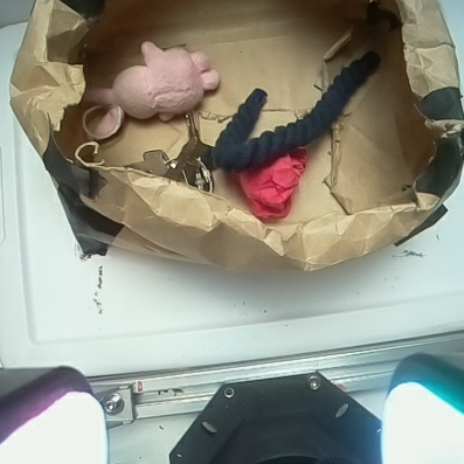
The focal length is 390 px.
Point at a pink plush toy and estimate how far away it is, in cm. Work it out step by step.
Position in the image: (165, 88)
Edges: (101, 103), (208, 59)
Span in the image = √((208 − 101)² + (103 − 59)²) = 116 px
True span ≈ 8.8 cm
Depth = focal length × true span ÷ span in the image = 390 × 8.8 ÷ 116 = 29.6 cm
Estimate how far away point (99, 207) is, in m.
0.193
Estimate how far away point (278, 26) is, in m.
0.303
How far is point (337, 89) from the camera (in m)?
0.281
